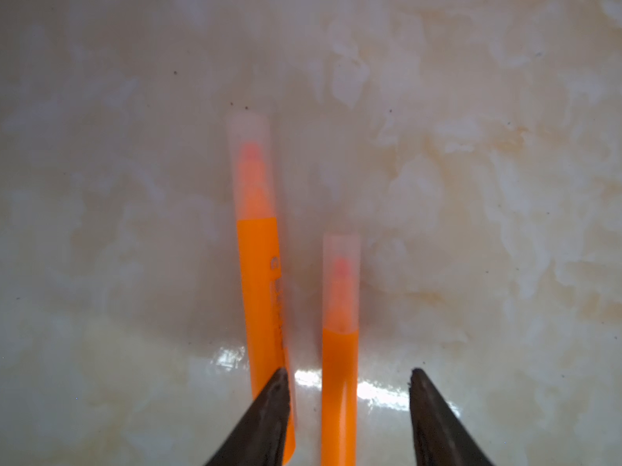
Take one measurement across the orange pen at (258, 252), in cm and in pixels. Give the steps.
Real size ≈ 1.5 cm
Edge pixels: (239, 254), (279, 250)
Size in the image = √((279 − 239)² + (254 − 250)²) = 40 px
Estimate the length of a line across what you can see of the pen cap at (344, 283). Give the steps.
Real size ≈ 1.5 cm
Edge pixels: (323, 283), (359, 284)
Size in the image = √((359 − 323)² + (284 − 283)²) = 36 px
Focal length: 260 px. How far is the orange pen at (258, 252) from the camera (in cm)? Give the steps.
Distance from the camera = focal length × real size / size in the image = 260 × 1.5 / 40 = 9.8 cm
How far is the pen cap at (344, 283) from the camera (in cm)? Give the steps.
Distance from the camera = focal length × real size / size in the image = 260 × 1.5 / 36 = 10.8 cm
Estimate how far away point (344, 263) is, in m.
0.11
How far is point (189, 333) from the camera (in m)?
0.11
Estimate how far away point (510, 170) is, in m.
0.12
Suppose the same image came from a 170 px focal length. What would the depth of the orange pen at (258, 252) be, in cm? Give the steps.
Distance from the camera = focal length × real size / size in the image = 170 × 1.5 / 40 = 6.4 cm
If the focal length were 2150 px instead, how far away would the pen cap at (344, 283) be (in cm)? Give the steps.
Distance from the camera = focal length × real size / size in the image = 2150 × 1.5 / 36 = 89.6 cm
